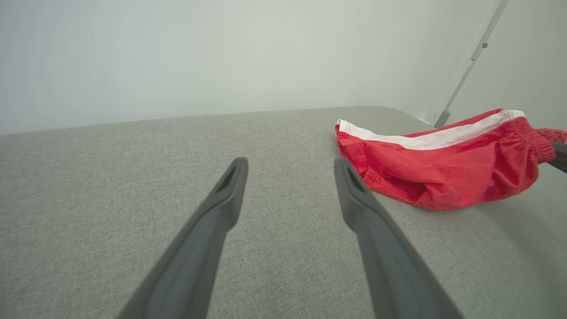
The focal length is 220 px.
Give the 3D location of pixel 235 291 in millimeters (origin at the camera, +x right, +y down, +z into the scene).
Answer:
(-35, 102, 152)

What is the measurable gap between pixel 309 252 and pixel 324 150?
0.163m

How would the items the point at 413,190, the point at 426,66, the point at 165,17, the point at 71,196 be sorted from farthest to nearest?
the point at 426,66
the point at 165,17
the point at 413,190
the point at 71,196

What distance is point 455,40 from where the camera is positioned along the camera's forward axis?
71.2 centimetres

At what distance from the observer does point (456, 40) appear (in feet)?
2.350

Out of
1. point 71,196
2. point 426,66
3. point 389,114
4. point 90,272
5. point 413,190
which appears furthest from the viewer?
point 426,66

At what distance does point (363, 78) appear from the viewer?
646 millimetres

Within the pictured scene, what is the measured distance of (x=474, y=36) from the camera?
0.737 metres

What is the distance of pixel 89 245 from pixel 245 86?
0.428 meters

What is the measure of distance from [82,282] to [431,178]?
1.049 ft

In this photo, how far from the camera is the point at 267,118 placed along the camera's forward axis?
0.376 m

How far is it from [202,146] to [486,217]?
1.222ft

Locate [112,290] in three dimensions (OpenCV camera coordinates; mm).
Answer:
(-115, 94, 137)

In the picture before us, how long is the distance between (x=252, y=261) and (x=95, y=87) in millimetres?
414

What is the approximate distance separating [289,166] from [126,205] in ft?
0.571

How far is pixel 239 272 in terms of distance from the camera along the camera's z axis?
0.534 ft

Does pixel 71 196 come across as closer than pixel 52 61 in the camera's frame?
Yes

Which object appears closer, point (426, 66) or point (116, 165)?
point (116, 165)

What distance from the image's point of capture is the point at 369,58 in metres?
0.614

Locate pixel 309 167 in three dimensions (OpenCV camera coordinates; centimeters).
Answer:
(3.5, 2.0, 28.0)

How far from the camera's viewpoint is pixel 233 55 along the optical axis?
46.5cm

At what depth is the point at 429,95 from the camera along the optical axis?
820mm
